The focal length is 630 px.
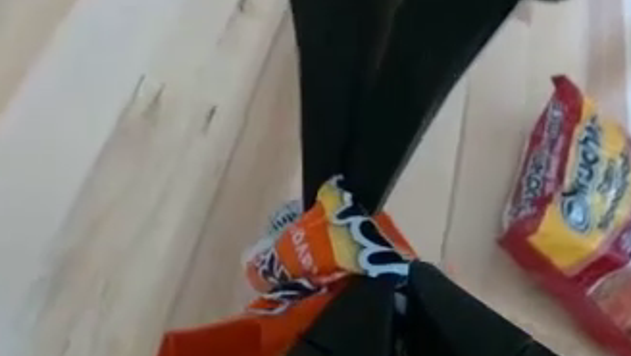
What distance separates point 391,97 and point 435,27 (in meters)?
0.015

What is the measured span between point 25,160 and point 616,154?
308 millimetres

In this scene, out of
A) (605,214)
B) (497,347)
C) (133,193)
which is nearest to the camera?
(497,347)

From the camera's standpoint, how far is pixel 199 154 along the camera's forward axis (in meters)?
0.304

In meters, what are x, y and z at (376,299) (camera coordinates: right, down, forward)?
(0.009, 0.017, 0.088)

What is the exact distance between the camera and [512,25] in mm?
447

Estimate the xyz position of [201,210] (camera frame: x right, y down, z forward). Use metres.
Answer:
(-0.053, 0.015, 0.291)

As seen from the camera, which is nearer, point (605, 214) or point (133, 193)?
point (133, 193)

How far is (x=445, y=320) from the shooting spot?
0.080 meters

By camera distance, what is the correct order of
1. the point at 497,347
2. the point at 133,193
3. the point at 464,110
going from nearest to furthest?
1. the point at 497,347
2. the point at 133,193
3. the point at 464,110

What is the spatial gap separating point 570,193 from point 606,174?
0.112ft

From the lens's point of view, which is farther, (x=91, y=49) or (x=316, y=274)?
(x=91, y=49)

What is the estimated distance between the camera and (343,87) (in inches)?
4.77

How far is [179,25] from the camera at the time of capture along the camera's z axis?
1.098 feet

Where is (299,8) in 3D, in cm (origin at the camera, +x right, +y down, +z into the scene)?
(-0.3, -3.3, 12.1)

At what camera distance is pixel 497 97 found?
1.332ft

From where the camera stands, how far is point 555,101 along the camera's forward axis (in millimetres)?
373

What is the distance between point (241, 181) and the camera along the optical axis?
0.306m

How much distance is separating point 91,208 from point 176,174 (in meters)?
0.042

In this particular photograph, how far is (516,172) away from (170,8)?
22.4 centimetres

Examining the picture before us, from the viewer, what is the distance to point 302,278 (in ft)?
0.366

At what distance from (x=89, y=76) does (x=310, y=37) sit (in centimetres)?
20.9

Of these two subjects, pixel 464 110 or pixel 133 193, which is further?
pixel 464 110
